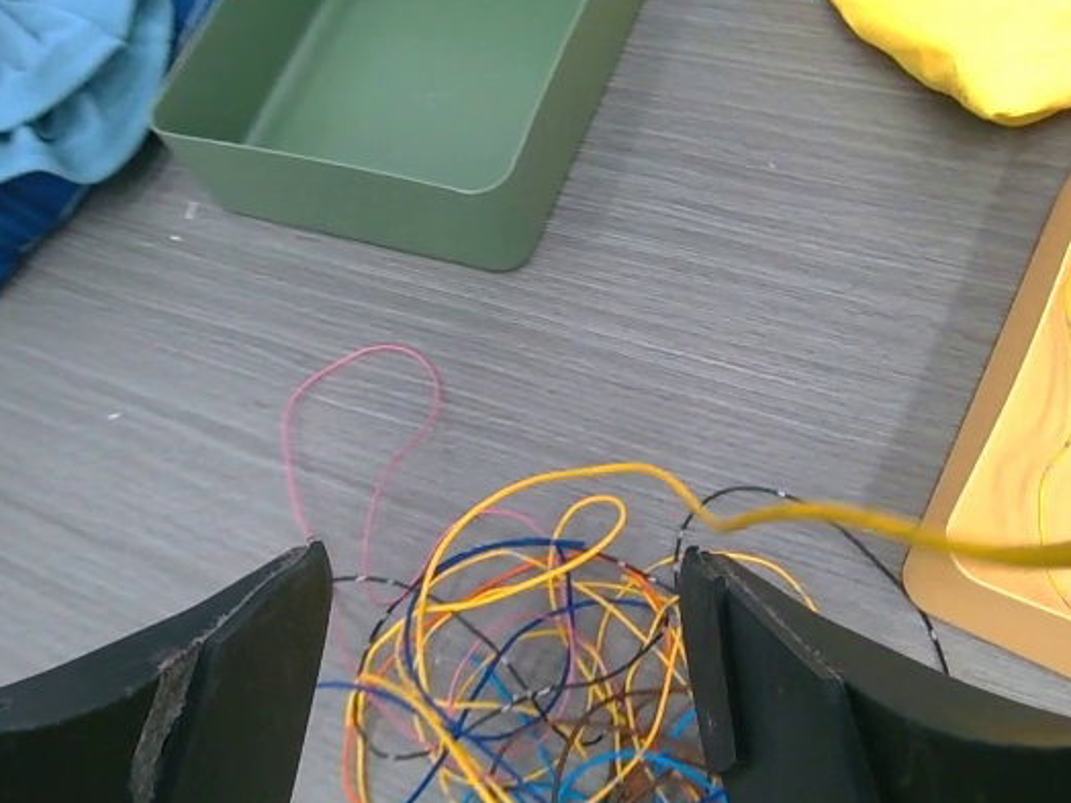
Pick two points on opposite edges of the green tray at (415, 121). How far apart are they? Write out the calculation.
True span ≈ 20.1 cm
Edge pixels: (156, 129), (585, 129)
Span in the image = 585 − 156 = 429 px
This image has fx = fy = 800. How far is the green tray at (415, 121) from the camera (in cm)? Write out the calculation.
Distance from the camera = focal length × true span ÷ span in the image = 800 × 20.1 ÷ 429 = 37.5 cm
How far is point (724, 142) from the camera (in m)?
0.375
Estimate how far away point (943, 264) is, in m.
0.335
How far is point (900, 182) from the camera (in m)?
0.351
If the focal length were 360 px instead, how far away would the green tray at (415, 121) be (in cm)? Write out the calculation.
Distance from the camera = focal length × true span ÷ span in the image = 360 × 20.1 ÷ 429 = 16.9 cm
